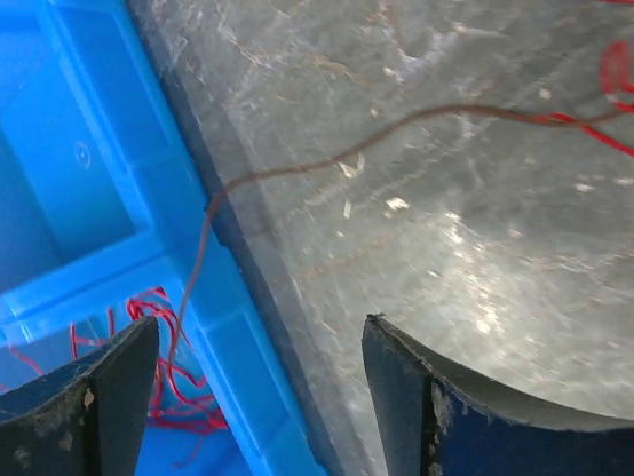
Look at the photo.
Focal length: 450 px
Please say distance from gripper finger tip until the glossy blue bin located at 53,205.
272 millimeters.
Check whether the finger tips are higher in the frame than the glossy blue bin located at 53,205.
No.
